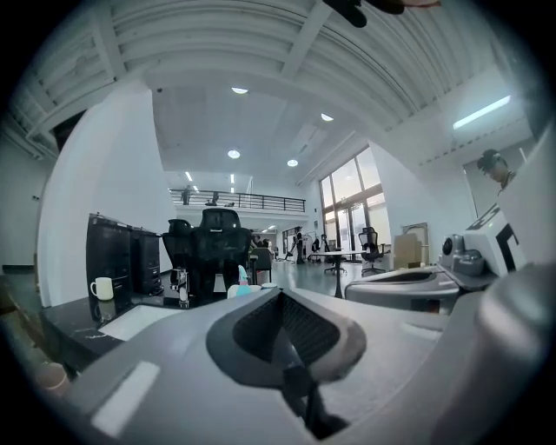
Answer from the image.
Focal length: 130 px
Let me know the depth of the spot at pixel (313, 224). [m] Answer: Looks like 6.12 m.
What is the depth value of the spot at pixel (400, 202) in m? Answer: It's about 2.71 m away.
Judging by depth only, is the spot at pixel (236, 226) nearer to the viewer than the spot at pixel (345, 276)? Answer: Yep.
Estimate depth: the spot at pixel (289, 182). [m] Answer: It's roughly 6.80 m from the lens.
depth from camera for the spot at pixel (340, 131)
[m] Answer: The camera is 3.77 m from the spot at pixel (340, 131).
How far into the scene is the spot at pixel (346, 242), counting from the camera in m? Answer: Roughly 4.88 m from the viewpoint.
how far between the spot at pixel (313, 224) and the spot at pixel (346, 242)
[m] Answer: My estimate is 1.78 m.
